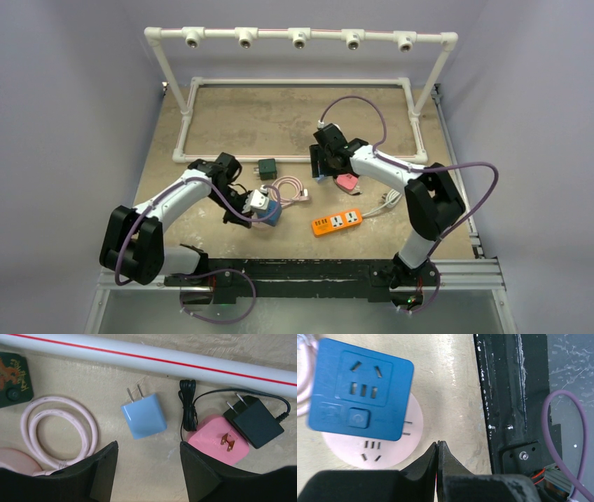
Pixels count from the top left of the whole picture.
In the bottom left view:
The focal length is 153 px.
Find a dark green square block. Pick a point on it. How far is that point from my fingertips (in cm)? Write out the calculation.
Where the fingertips would meet: pixel (149, 447), depth ≈ 14.8 cm
Dark green square block: pixel (14, 380), depth ≈ 16.8 cm
Ahead = object depth - fingertip depth = 16.8 - 14.8 = 2.0 cm
Right of the fingertips ≈ -15.1 cm
Down from the fingertips ≈ -7.1 cm
Total distance = sqrt(ahead^2 + right^2 + down^2) = sqrt(2.0^2 + (-15.1)^2 + (-7.1)^2) = 16.8 cm
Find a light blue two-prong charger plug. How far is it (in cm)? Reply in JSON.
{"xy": [143, 416], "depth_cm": 16.5}
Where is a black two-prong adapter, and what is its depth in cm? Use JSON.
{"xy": [253, 421], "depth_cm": 15.9}
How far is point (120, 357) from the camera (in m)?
0.15
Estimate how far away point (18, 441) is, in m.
0.22
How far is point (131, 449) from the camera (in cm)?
21.1
